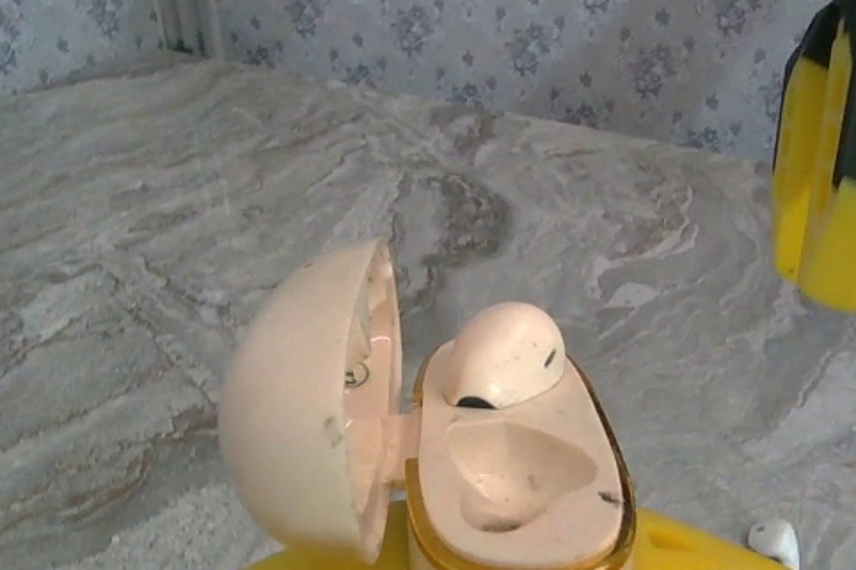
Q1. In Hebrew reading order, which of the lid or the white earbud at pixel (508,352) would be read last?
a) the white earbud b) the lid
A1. b

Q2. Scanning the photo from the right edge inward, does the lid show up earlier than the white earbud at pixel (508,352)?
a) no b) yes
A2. a

